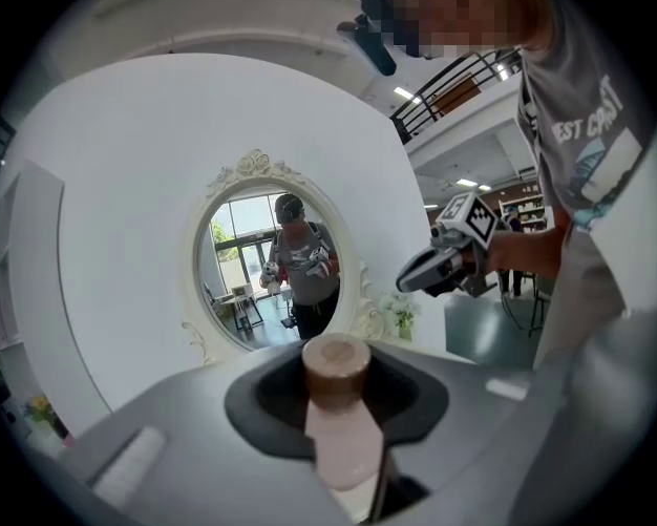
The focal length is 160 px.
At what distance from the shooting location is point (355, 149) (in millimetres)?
626

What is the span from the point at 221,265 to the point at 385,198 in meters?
0.72

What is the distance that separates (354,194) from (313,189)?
0.587 ft

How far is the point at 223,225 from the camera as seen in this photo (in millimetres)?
421

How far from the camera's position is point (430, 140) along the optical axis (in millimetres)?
1966

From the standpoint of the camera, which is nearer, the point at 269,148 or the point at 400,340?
the point at 269,148

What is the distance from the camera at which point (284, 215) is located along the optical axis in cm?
48.6

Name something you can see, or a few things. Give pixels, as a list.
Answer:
- small container [342,435]

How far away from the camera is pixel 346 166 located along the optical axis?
1.957 ft

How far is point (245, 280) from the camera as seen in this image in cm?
48.2

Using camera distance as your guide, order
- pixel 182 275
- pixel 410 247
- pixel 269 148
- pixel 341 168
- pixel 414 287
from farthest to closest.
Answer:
1. pixel 410 247
2. pixel 341 168
3. pixel 269 148
4. pixel 182 275
5. pixel 414 287

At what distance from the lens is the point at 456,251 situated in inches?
8.06

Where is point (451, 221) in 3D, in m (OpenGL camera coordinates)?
(0.198, 0.068, -0.212)

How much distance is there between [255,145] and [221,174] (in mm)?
159

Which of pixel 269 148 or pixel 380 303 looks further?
pixel 380 303

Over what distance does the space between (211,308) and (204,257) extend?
158 millimetres

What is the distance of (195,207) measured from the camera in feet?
1.22

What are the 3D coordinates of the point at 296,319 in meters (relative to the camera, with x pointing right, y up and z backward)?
(-0.115, -0.205, -0.546)
